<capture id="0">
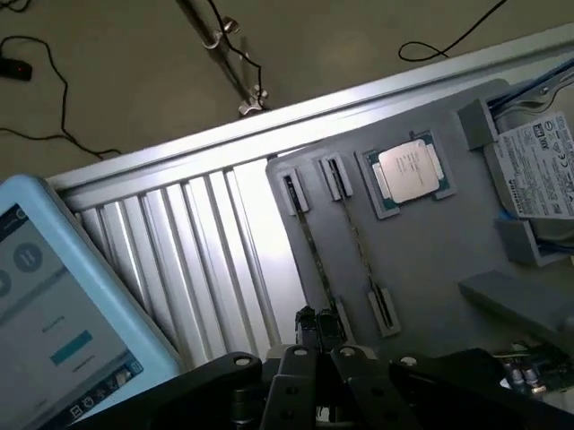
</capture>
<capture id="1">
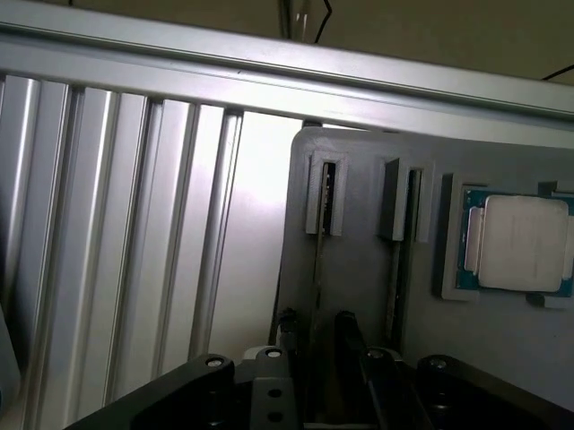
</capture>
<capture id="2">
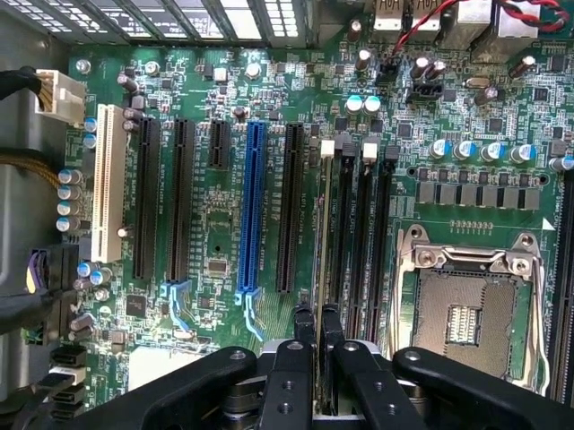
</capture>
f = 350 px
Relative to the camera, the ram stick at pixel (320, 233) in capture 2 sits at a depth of 18.9 cm.
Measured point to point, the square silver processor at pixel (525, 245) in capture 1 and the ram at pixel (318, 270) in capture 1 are 9.2 cm apart.
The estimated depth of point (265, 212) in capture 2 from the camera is 19.6 cm.
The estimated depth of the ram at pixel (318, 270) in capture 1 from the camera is 16.5 cm.
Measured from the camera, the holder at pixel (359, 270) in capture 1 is 17.0 cm away.
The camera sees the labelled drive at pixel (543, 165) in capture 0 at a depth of 21.1 cm.
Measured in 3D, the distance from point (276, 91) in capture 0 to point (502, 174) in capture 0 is 100.6 cm.
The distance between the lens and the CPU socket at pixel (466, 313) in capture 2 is 18.4 cm.
